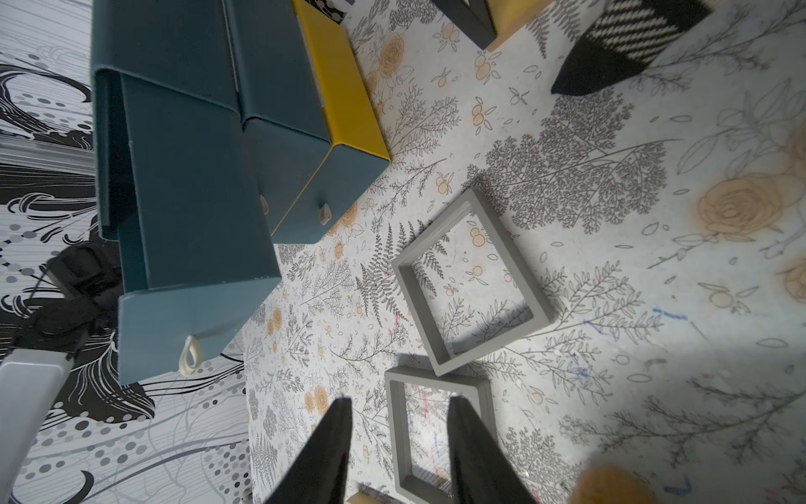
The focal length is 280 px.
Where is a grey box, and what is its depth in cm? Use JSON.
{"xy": [471, 202], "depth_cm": 22.3}
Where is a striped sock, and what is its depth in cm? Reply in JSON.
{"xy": [636, 27], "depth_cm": 14.7}
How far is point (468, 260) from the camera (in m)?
0.25
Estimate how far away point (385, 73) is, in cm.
32.1
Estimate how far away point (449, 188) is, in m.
0.26
